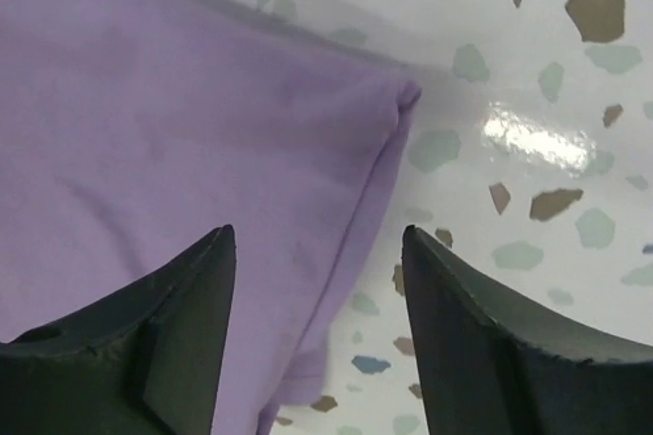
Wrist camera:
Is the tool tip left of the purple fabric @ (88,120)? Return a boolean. False
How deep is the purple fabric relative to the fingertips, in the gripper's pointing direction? 5.9 cm
